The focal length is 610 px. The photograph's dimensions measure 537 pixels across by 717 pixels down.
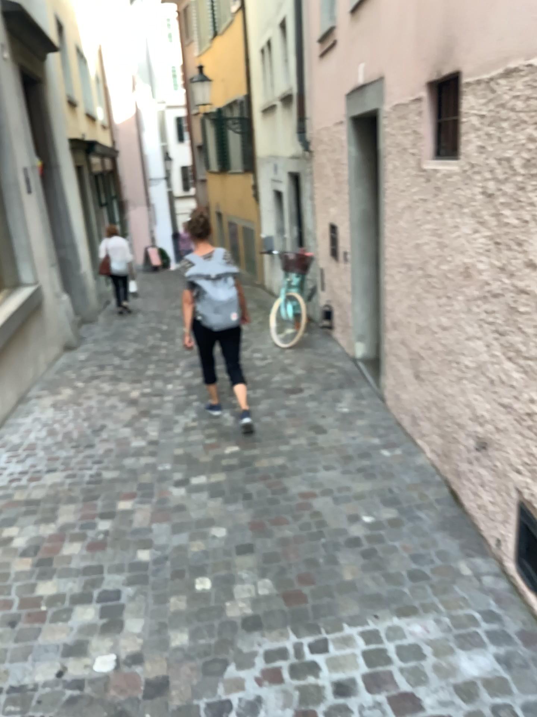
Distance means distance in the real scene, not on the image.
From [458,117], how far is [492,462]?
1.41 m

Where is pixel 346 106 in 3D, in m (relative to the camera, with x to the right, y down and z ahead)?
(0.57, -1.74, 4.33)

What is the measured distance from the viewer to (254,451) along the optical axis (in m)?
3.94

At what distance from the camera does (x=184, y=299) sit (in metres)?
4.19

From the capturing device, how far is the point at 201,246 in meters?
4.20

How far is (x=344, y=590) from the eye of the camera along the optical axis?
242 centimetres

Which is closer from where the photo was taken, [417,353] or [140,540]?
[140,540]

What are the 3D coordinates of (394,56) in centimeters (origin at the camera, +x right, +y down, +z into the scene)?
(69, -161, 331)

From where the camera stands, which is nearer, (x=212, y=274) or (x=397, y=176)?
(x=397, y=176)

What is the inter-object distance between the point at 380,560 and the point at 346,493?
65cm

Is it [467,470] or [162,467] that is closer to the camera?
[467,470]

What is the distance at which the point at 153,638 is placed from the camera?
2.25 meters

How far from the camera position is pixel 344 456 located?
12.1ft

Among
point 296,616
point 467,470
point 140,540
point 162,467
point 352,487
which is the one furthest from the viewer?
point 162,467

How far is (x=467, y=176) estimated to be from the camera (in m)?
2.46

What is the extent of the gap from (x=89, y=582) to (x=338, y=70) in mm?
3872

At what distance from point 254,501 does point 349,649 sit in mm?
1219

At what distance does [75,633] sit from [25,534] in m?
0.87

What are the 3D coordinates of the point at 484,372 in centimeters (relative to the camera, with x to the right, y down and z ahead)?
(88, 9, 245)

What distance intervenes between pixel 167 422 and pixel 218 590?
7.21 feet

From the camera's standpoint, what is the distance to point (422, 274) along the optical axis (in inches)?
126

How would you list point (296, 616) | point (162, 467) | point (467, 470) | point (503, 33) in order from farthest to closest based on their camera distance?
point (162, 467), point (467, 470), point (296, 616), point (503, 33)

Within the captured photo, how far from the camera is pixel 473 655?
203 cm
